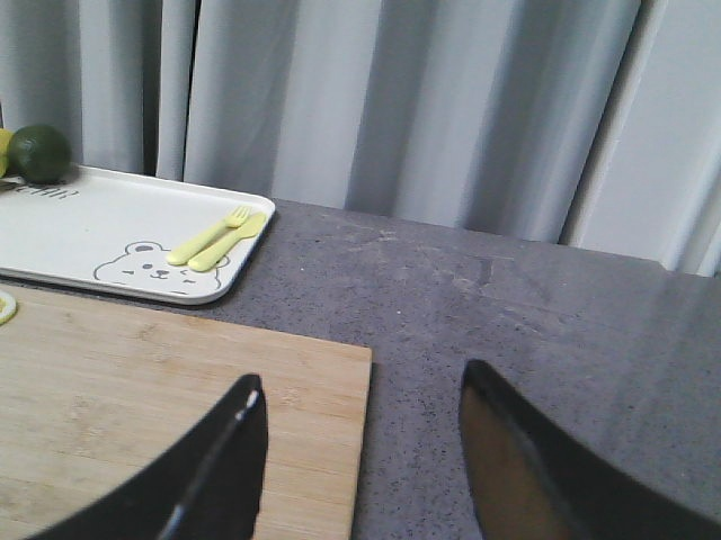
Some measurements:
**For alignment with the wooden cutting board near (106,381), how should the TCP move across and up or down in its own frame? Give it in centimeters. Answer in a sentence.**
It's 17.1 centimetres to the left and 13.7 centimetres down.

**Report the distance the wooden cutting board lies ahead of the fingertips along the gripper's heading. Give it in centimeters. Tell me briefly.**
Around 22.0 centimetres to go.

